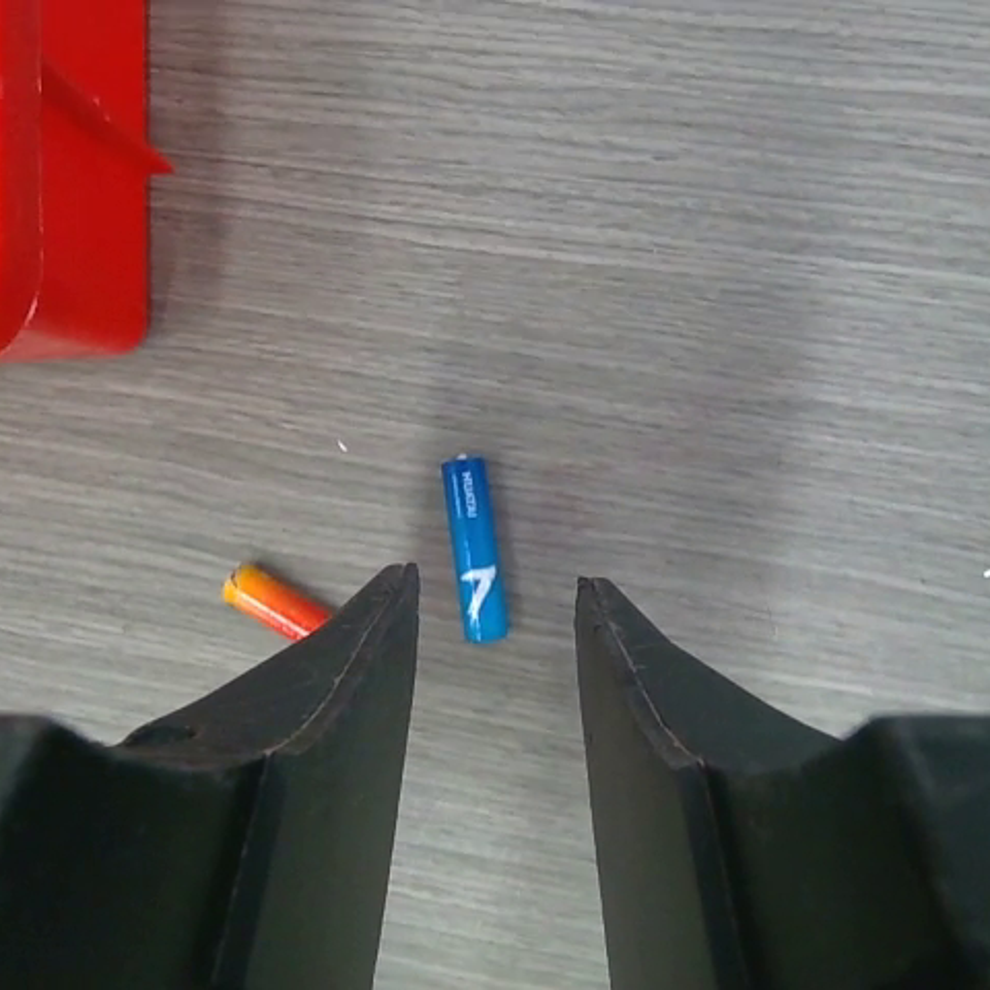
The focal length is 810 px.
What is the depth gap between the gripper fingertips and the orange battery at (250, 588), along the approach direction only? Write numbers in words. -> Two centimetres
Please check if the fingers are aligned to the blue battery at (485, 609) within 1.6 centimetres. -> No
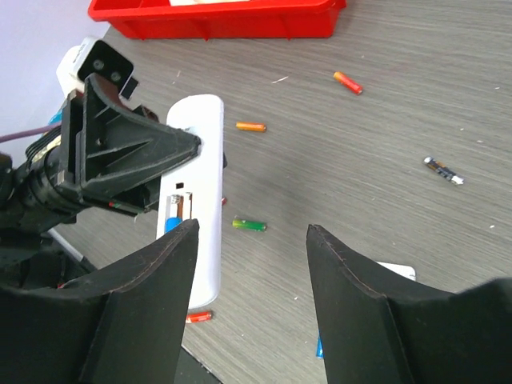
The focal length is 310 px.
What is the depth gap between the gripper fingertips and the green battery at (242, 224), along the approach direction only? Write numbers in words. -> Fourteen centimetres
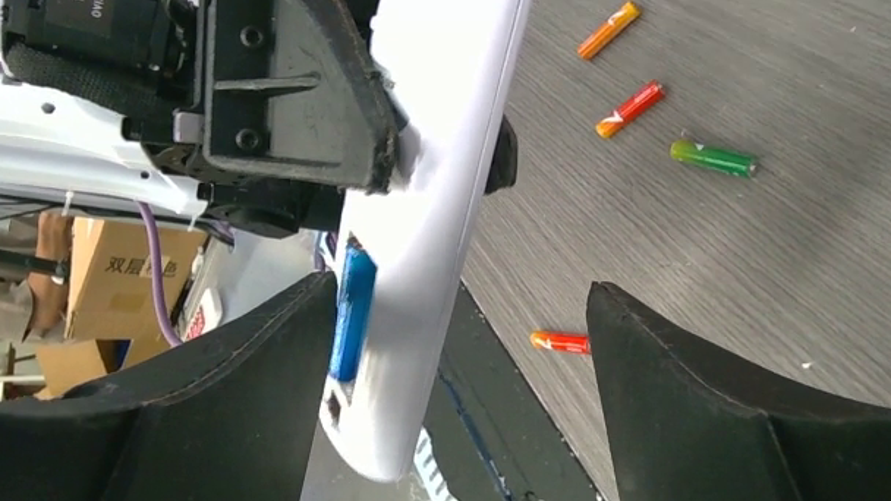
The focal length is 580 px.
What is the depth gap between the gripper fingertips and the green battery at (698, 154), along the approach direction only? Write numbers in words. -> Twelve centimetres
